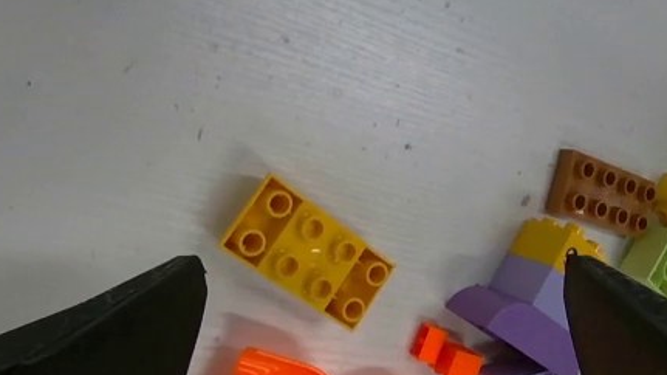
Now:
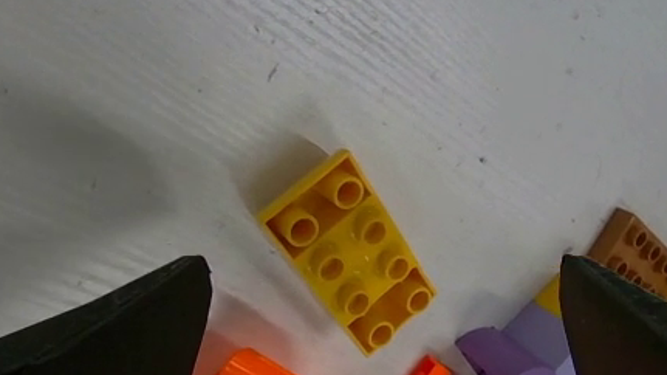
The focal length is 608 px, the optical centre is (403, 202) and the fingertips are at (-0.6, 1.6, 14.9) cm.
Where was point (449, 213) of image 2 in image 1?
[394, 198]
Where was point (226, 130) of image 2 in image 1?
[180, 188]
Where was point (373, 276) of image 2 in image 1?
[330, 264]
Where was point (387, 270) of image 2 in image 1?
[337, 255]
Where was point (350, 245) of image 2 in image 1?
[298, 244]
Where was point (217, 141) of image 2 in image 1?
[176, 198]
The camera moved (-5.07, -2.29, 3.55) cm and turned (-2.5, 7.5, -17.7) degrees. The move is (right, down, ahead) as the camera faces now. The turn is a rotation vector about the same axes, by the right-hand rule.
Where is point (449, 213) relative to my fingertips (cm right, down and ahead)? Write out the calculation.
Match in image 1: (394, 198)
Lens distortion: small
Without the rotation = (394, 198) rotated by (2.5, -7.5, 17.7) degrees = (321, 157)
Disparity in x = 321 - 449 = -128 px
Pixels from centre = 321 - 403 = -82 px
Depth = (focal length × move right - pixels from centre × move ahead) / disparity = (608 × (-5.07) - (-82) × 3.55) / (-128) = (-3082.56 - (-291.1)) / (-128) = -2791.46 / (-128) = 21.8 cm
Right of the camera = (x - centre x) × depth / focal length = (449 - 403) × 21.8 / 608 = 1.6 cm
Down from the camera = (y - centre y) × depth / focal length = (213 - 202) × 21.8 / 608 = 0.4 cm
From the fingertips = (right, down, depth) - fingertips = (1.6, 0.4, 21.8) - (-0.6, 1.6, 14.9) = (2.2, -1.2, 6.9) cm
Between the fingers? no
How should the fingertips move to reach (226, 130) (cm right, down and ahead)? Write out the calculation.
Match in image 1: (180, 188)
Lens distortion: small
Without the rotation = (180, 188) rotated by (2.5, -7.5, 17.7) degrees = (105, 76)
Disparity in x = 105 - 226 = -121 px
Pixels from centre = 105 - 403 = -298 px
Depth = (focal length × move right - pixels from centre × move ahead) / disparity = (608 × (-5.07) - (-298) × 3.55) / (-121) = (-3082.56 - (-1057.9)) / (-121) = -2024.66 / (-121) = 16.7 cm
Right of the camera = (x - centre x) × depth / focal length = (226 - 403) × 16.7 / 608 = -4.9 cm
Down from the camera = (y - centre y) × depth / focal length = (130 - 202) × 16.7 / 608 = -2.0 cm
From the fingertips = (right, down, depth) - fingertips = (-4.9, -2.0, 16.7) - (-0.6, 1.6, 14.9) = (-4.3, -3.6, 1.8) cm
Between the fingers? no
